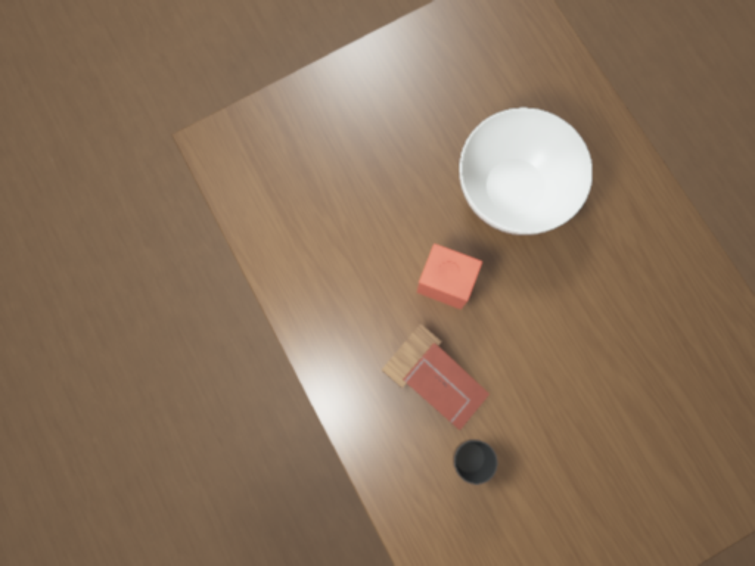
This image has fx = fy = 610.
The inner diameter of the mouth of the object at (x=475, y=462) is 52 millimeters.
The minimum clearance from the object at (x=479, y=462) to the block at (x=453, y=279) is 178 millimeters.
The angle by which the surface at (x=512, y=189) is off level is 0 degrees.
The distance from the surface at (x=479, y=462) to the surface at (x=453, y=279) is 254 millimeters.
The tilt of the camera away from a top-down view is 11 degrees.
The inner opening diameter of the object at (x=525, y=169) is 177 millimeters.
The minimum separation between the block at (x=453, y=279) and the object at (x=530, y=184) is 56 millimeters.
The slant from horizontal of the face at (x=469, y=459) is 0 degrees.
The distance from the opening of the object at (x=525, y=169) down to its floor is 69 millimeters.
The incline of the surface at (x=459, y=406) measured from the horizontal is 21 degrees.
